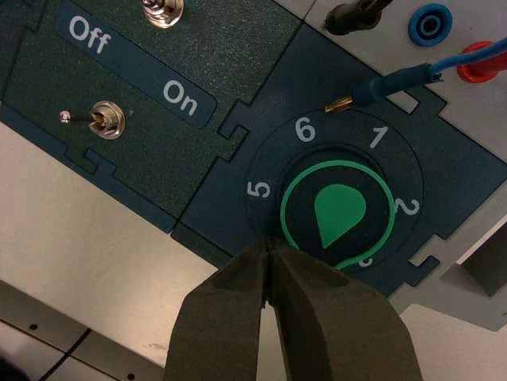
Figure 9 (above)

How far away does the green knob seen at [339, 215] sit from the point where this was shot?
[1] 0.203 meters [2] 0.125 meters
2
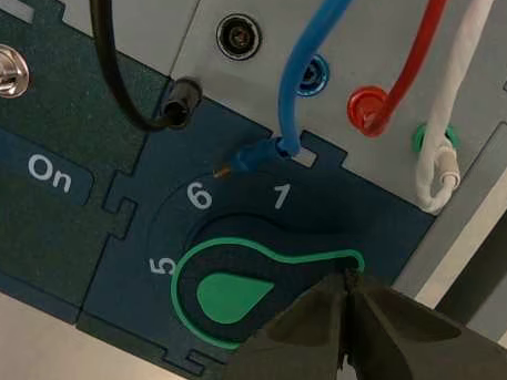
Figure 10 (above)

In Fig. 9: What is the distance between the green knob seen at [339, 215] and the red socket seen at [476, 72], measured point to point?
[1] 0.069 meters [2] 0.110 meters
1
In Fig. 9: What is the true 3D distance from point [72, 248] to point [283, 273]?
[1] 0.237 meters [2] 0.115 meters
1
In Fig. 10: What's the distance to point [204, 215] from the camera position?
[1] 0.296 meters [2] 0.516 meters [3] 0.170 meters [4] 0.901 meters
3
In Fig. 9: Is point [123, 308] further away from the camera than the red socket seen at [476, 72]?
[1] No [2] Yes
2
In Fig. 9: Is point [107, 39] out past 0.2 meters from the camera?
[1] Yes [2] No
2
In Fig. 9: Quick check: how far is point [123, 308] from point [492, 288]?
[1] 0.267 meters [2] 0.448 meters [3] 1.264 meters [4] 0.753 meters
1
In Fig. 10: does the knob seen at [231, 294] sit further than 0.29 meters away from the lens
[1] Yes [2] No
2
